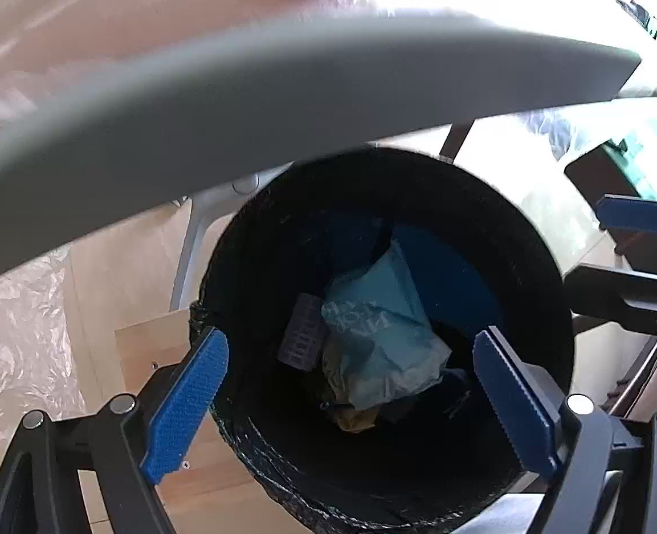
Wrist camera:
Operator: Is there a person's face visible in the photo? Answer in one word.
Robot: No
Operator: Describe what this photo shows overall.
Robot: The camera looks down into a round black container with some rubbish at the bottom, including a crumpled light blue packet. Dark gripper fingers reach in from both sides, and a grey curved bar crosses the top. Around the container are a pale floor and some clear plastic sheeting.
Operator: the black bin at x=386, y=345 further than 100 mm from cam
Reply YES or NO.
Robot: YES
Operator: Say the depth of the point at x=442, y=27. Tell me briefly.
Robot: Depth: 63 mm.
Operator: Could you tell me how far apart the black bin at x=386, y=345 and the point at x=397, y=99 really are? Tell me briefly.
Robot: Looks like 211 mm.
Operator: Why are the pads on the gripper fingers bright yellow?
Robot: The pads on the gripper fingers are blue, not yellow.
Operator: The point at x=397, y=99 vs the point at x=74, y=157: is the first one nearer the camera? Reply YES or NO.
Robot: NO
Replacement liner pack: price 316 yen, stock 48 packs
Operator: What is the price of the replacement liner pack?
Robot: The replacement liner pack costs 316 yen.
